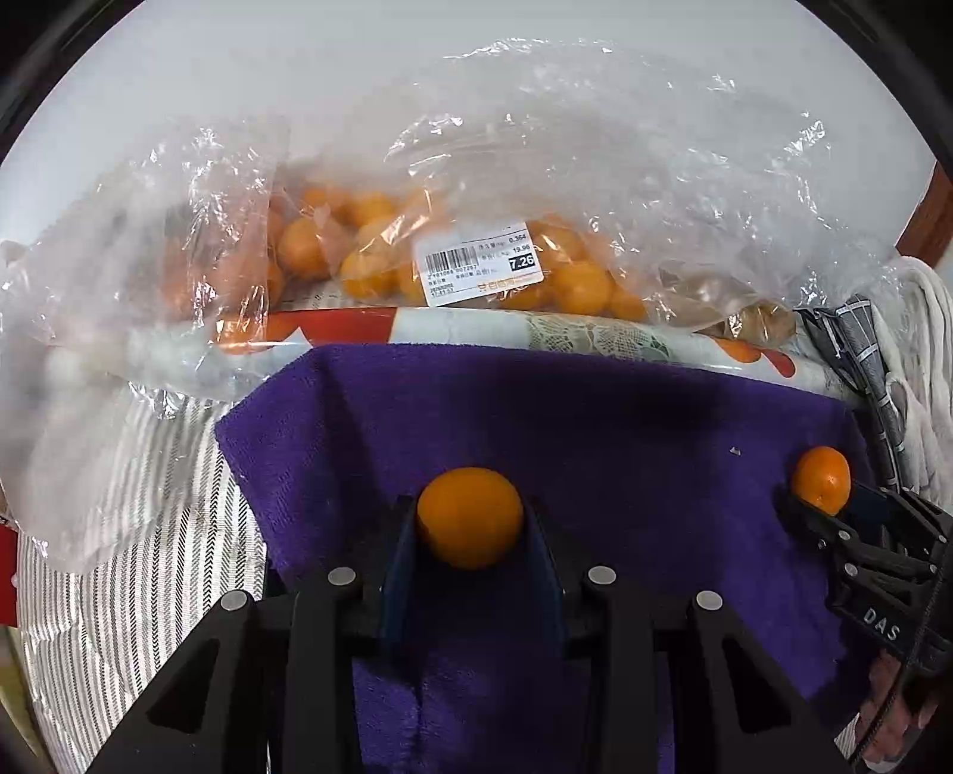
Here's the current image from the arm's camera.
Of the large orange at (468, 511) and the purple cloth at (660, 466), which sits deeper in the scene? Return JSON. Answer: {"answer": "purple cloth"}
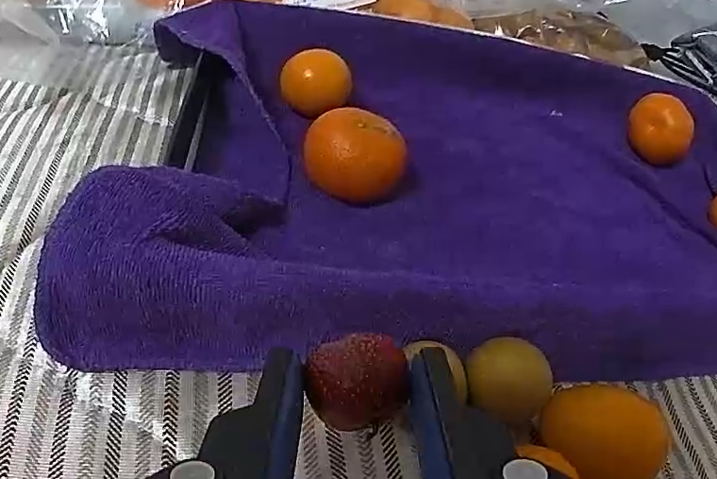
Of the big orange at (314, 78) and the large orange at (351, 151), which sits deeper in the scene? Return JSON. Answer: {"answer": "big orange"}
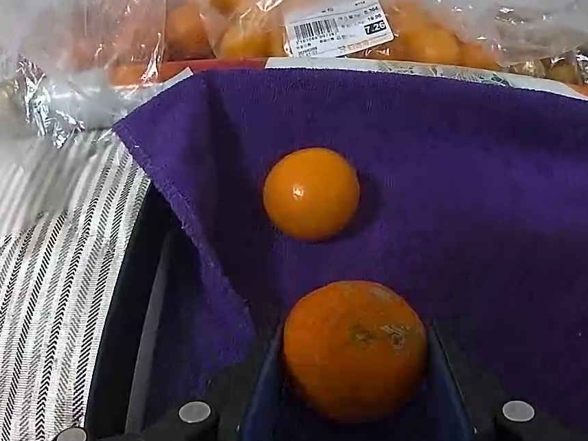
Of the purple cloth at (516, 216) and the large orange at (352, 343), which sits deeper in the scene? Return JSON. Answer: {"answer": "purple cloth"}
